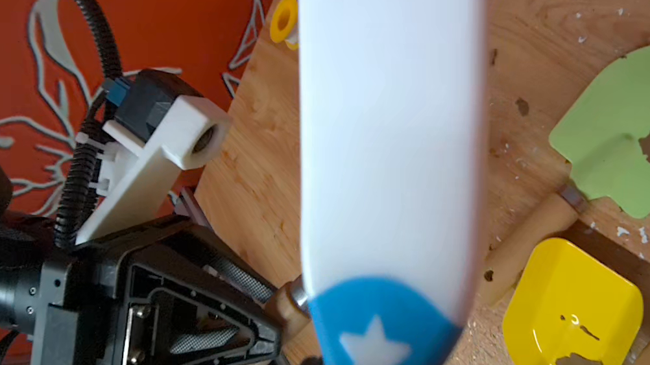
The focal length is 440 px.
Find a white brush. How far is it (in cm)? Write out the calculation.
Location: (392, 23)
Edge pixels: (301, 141), (482, 141)
Apparent size = 482 − 301 = 181 px
Real size ≈ 2.8 cm
Depth = focal length × real size ÷ apparent size = 440 × 2.8 ÷ 181 = 6.8 cm
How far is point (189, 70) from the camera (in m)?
0.637
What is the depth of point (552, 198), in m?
0.275
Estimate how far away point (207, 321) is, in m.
0.232
